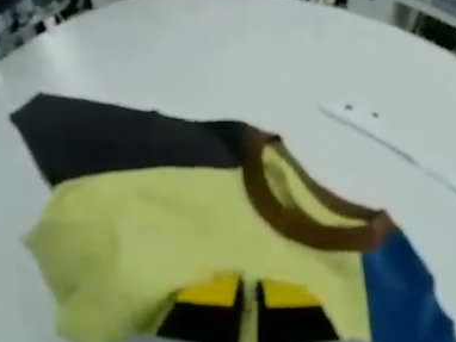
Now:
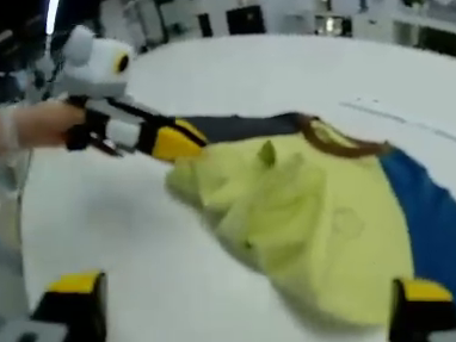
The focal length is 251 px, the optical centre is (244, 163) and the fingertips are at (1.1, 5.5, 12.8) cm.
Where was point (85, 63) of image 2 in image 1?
out of view
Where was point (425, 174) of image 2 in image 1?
[431, 290]
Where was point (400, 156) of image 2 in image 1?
[399, 248]
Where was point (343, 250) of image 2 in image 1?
out of view
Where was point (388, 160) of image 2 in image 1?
[378, 258]
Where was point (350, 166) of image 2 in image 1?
[316, 268]
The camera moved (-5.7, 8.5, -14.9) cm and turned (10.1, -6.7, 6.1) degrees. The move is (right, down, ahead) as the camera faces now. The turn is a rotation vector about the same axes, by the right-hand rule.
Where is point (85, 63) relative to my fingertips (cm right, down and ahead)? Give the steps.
Same point in image 1: out of view, so can't triangulate
Depth: about 20.9 cm
Right of the camera: about -16.7 cm
Down from the camera: about -10.5 cm
From the fingertips = (right, down, depth) - fingertips = (-16.7, -10.5, 20.9) - (1.1, 5.5, 12.8) = (-17.8, -16.0, 8.1) cm
Between the fingers? no
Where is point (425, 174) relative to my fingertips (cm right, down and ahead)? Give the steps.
Same point in image 1: (431, 290)
Lens distortion: too large to triangulate
Depth: about 24.2 cm
Right of the camera: about 21.6 cm
Down from the camera: about 1.3 cm
From the fingertips = (right, down, depth) - fingertips = (21.6, 1.3, 24.2) - (1.1, 5.5, 12.8) = (20.5, -4.2, 11.4) cm
Between the fingers? no
